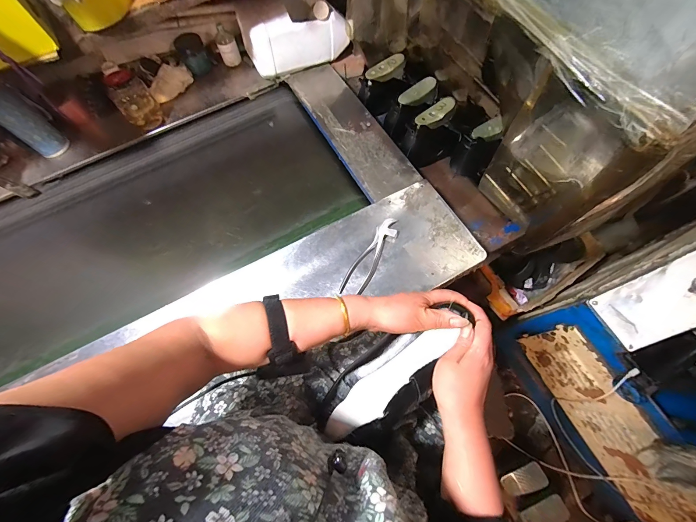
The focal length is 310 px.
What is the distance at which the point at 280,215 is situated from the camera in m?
0.698

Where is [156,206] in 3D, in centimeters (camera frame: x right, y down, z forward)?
(-45.9, -13.2, 73.2)

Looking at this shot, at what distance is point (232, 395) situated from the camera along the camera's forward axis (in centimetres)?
46.6

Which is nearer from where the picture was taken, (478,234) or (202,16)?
(478,234)

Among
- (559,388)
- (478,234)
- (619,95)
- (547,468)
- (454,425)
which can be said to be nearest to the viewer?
(454,425)

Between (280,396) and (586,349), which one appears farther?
(586,349)

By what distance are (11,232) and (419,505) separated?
103.7 centimetres

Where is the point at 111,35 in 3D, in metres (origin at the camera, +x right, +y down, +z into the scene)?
(-0.452, -0.431, 0.584)

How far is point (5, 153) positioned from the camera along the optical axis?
30.12 inches

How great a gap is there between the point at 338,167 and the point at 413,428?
1.843ft

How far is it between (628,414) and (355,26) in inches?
47.02

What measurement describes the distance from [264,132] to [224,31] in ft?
0.996

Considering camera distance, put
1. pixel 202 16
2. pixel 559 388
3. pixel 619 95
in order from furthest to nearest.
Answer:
pixel 559 388, pixel 202 16, pixel 619 95

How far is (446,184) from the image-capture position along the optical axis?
773 millimetres

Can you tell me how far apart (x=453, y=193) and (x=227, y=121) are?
619 mm

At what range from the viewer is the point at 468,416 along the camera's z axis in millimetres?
344

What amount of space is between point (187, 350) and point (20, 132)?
0.847 meters

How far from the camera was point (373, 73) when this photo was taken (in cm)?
76.9

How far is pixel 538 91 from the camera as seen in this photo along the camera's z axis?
496mm

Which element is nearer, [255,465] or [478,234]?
[255,465]

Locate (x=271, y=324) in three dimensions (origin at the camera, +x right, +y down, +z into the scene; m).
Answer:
(-0.091, 0.076, 0.364)

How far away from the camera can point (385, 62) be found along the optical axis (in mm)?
774

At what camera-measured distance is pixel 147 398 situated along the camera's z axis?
250 millimetres
